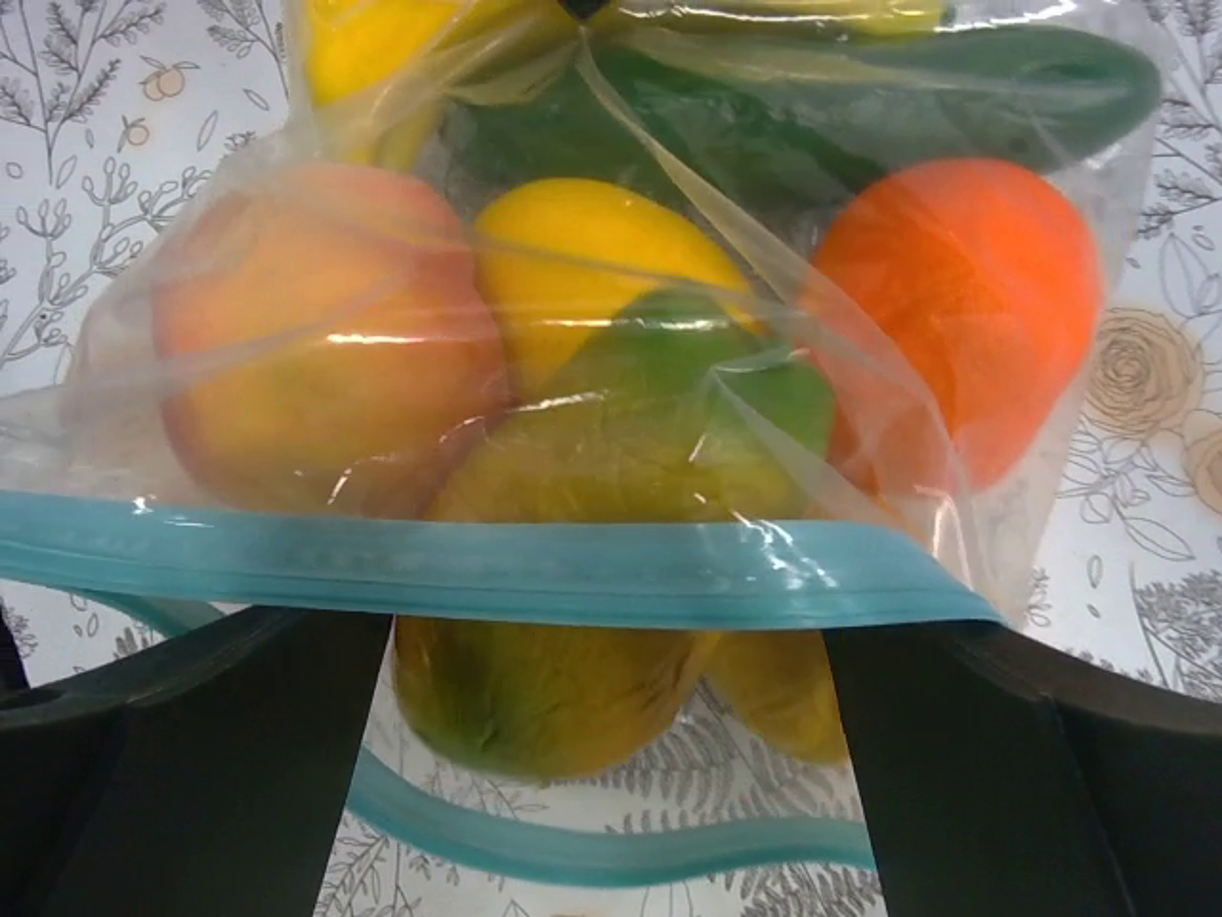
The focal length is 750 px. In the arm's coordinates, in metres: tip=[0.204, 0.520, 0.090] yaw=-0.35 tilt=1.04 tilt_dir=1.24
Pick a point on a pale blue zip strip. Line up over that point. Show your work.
Pale blue zip strip: pixel (728, 574)
Spot straight below the gripper: (604, 563)
Error right in the image ≈ 0.019 m
Error up in the image ≈ -0.004 m
Image right, in the arm's axes = (cos(yaw), sin(yaw)) = (cos(-0.35), sin(-0.35)) = (0.939, -0.343)
Image up, in the arm's axes = (-sin(yaw), cos(yaw)) = (0.343, 0.939)
Move = error right × image right + error up × image up = 0.019 × (0.939, -0.343) + (-0.004) × (0.343, 0.939) = (0.016, -0.010) m
Goal = tip + move = (0.204, 0.520) + (0.016, -0.010) = (0.220, 0.510) m
Distance to move = √(0.016² + (-0.010)²) = 0.019 m
Lined up already (within 0.02 m)? 0.019 < 0.02, so yes
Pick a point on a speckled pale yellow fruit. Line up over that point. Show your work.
Speckled pale yellow fruit: pixel (770, 673)
Spot straight below the gripper: (604, 563)
Error right in the image ≈ 0.034 m
Error up in the image ≈ -0.022 m
Image right, in the arm's axes = (cos(yaw), sin(yaw)) = (cos(-0.35), sin(-0.35)) = (0.939, -0.343)
Image up, in the arm's axes = (-sin(yaw), cos(yaw)) = (0.343, 0.939)
Move = error right × image right + error up × image up = 0.034 × (0.939, -0.343) + (-0.022) × (0.343, 0.939) = (0.024, -0.032) m
Goal = tip + move = (0.204, 0.520) + (0.024, -0.032) = (0.228, 0.488) m
Distance to move = √(0.024² + (-0.032)²) = 0.040 m
Lined up already (within 0.02 m)? 0.040 ≥ 0.02, so no
